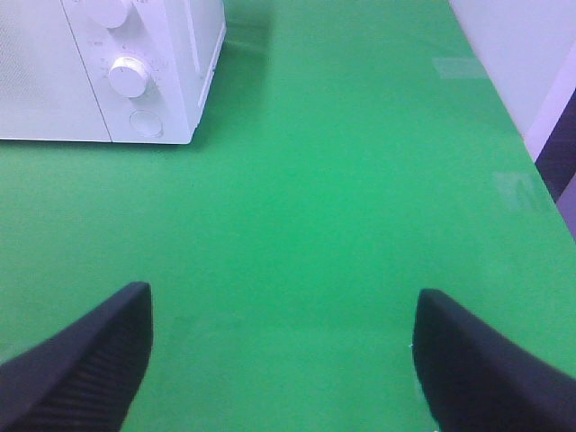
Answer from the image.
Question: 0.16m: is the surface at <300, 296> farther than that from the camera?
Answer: Yes

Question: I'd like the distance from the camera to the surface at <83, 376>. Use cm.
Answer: 7.2cm

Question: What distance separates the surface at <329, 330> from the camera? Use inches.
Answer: 15.0in

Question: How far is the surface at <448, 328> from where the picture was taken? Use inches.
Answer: 4.2in

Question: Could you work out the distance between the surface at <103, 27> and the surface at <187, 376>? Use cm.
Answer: 31.8cm

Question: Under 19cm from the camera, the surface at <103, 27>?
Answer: No

